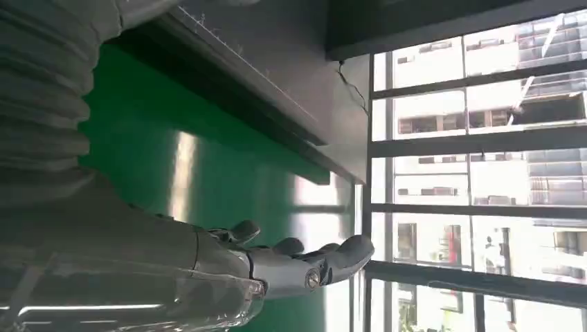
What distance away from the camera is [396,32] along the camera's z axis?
432mm

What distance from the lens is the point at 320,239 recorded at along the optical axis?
2.191ft

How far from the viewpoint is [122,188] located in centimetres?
27.5

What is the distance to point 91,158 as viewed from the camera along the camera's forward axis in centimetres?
25.1
